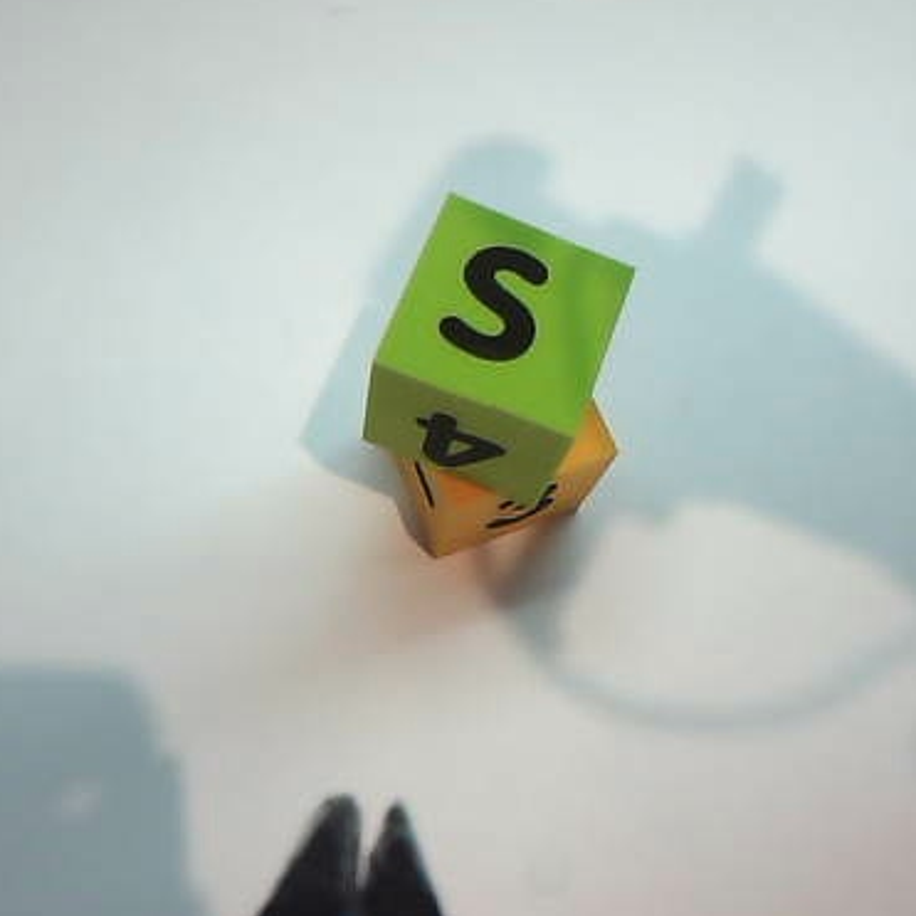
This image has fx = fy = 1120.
the block seen at (497,334) offset from gripper (L/R) (meters; positive means right): +0.012
the block seen at (497,334) along-axis offset from the jaw tips (meters): 0.178
